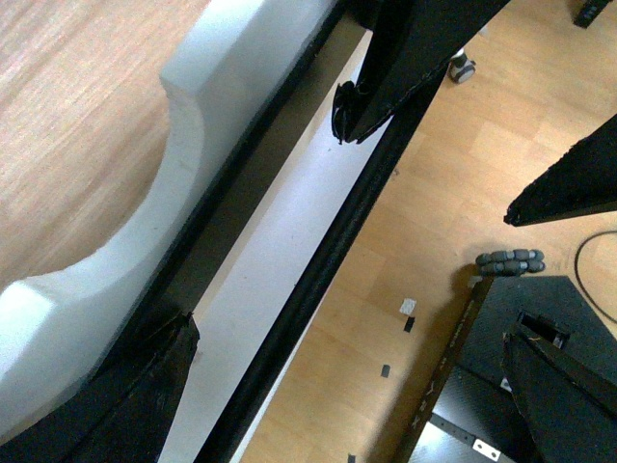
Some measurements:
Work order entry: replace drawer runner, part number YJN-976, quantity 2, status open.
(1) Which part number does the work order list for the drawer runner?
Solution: The work order lists part number YJN-976.
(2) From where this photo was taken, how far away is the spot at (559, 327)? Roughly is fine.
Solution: Approximately 779 millimetres
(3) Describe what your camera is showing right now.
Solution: Black gripper fingers reach in beside a white-edged piece of furniture with a wood-look top, above a light wooden floor with a black case on it.
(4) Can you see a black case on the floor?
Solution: Yes, there is a black case on the floor at the lower right.
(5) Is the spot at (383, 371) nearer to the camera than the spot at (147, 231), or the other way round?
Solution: The spot at (147, 231)
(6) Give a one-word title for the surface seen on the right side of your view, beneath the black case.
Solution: Floor
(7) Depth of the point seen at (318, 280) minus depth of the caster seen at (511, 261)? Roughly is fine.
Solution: Approximately -733 millimetres
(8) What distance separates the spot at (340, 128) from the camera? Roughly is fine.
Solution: Approximately 109 millimetres
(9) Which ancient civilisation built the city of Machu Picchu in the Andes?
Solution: Machu Picchu was built by the Inca.
